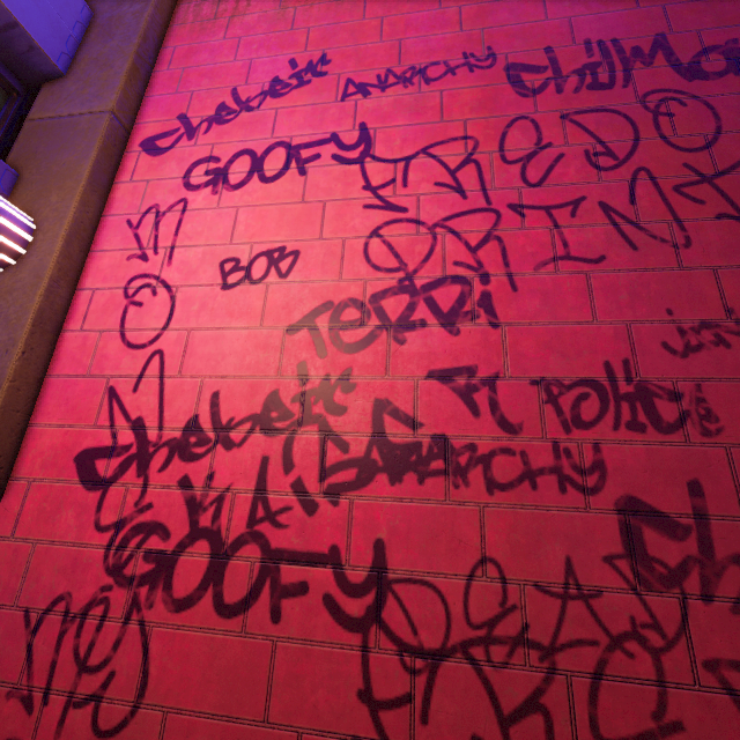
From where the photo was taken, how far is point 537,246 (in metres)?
3.45

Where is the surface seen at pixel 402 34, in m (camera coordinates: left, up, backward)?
(-0.42, 4.28, -4.71)

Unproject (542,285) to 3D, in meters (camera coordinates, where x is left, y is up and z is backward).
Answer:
(-1.55, 0.76, -3.31)

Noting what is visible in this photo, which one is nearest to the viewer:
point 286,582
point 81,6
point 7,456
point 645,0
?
point 286,582

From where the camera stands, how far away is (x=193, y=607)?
2846mm

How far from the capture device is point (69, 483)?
3.33 metres

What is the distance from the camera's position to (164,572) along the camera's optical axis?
2959 millimetres

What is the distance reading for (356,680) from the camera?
2.55 meters

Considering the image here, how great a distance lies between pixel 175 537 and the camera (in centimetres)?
304

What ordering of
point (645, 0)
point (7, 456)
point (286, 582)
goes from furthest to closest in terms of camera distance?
1. point (645, 0)
2. point (7, 456)
3. point (286, 582)

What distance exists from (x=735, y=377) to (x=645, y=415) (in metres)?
0.75

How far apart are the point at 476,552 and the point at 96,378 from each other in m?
3.82

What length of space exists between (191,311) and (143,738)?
3.40m

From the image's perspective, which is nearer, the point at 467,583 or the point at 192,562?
the point at 467,583

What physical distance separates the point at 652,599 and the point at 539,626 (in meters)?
0.76

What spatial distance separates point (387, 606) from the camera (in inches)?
105

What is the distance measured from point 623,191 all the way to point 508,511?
3.17 metres

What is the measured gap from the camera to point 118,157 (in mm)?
4637

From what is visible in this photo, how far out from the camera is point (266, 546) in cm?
292

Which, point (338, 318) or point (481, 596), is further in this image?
point (338, 318)

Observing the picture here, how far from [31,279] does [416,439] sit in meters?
4.20

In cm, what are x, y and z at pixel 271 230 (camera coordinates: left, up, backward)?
(106, 149, -396)

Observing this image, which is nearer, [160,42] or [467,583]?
[467,583]
